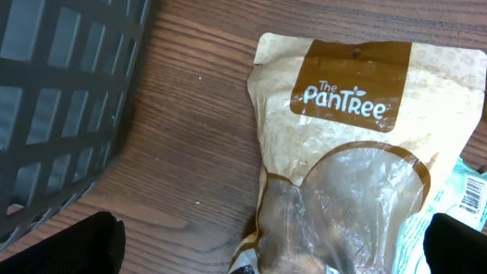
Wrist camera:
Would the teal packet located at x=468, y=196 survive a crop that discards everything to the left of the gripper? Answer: yes
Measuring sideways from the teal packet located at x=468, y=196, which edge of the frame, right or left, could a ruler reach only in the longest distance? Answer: left
